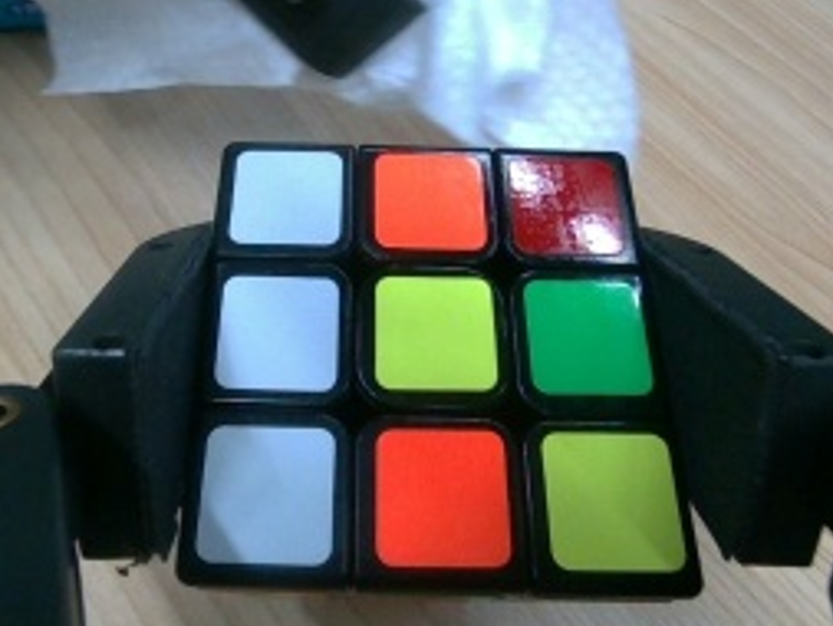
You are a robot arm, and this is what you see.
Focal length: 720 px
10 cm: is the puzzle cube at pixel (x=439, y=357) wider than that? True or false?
false
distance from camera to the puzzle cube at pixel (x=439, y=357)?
8.6 cm
